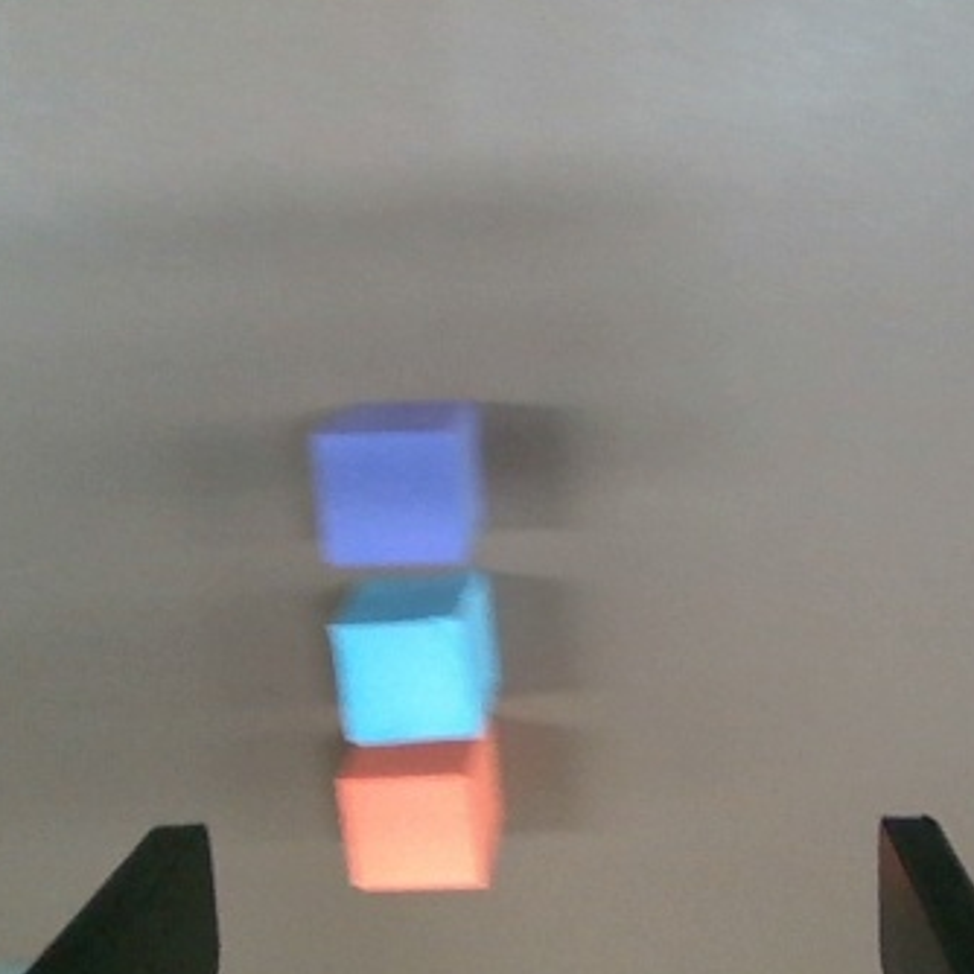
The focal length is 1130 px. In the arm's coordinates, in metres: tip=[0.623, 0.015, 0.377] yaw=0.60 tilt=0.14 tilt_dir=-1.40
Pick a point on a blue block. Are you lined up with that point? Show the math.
Blue block: at (398, 468)
Where the gripper would land: (639, 357)
Error right in the image: about -0.102 m
Error up in the image: about -0.036 m
Image right, in the arm's axes = (cos(yaw), sin(yaw)) = (cos(0.60), sin(0.60)) = (0.825, 0.565)
Image up, in the arm's axes = (-sin(yaw), cos(yaw)) = (-0.565, 0.825)
Move = error right * image right + error up * image up = -0.102 * (0.825, 0.565) + (-0.036) * (-0.565, 0.825) = (-0.064, -0.087) m
Target = tip + move = (0.623, 0.015) + (-0.064, -0.087) = (0.559, -0.072) m
Length of the move = sqrt((-0.064)^2 + (-0.087)^2) = 0.108 m
Lined up (within 0.02 m)? 0.108 >= 0.02, so no
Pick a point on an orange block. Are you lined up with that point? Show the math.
Orange block: at (418, 803)
Where the gripper would land: (639, 357)
Error right in the image: about -0.104 m
Error up in the image: about -0.202 m
Image right, in the arm's axes = (cos(yaw), sin(yaw)) = (cos(0.60), sin(0.60)) = (0.825, 0.565)
Image up, in the arm's axes = (-sin(yaw), cos(yaw)) = (-0.565, 0.825)
Move = error right * image right + error up * image up = -0.104 * (0.825, 0.565) + (-0.202) * (-0.565, 0.825) = (0.028, -0.225) m
Target = tip + move = (0.623, 0.015) + (0.028, -0.225) = (0.651, -0.210) m
Length of the move = sqrt(0.028^2 + (-0.225)^2) = 0.227 m
Lined up (within 0.02 m)? 0.227 >= 0.02, so no
